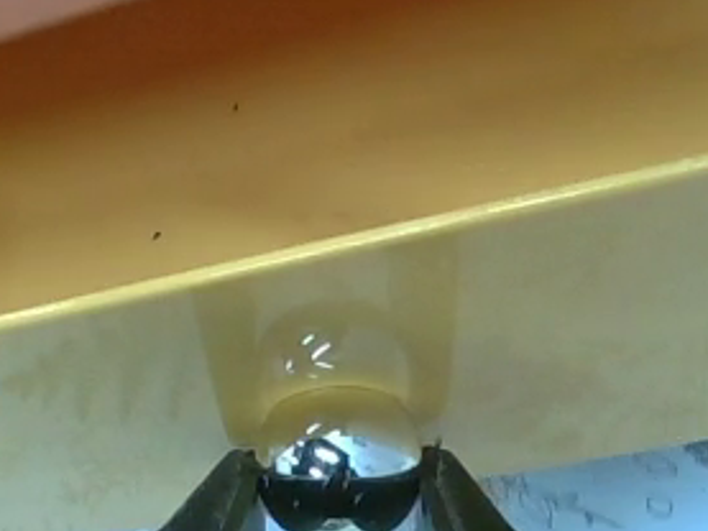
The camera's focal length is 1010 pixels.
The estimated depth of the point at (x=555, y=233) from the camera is 5 in.
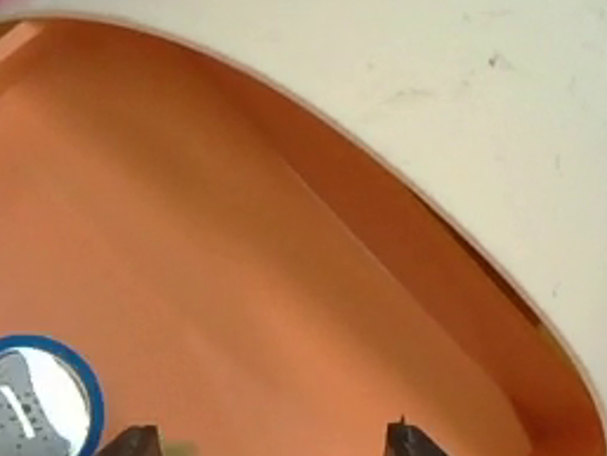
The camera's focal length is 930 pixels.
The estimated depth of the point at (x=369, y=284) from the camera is 11 in.
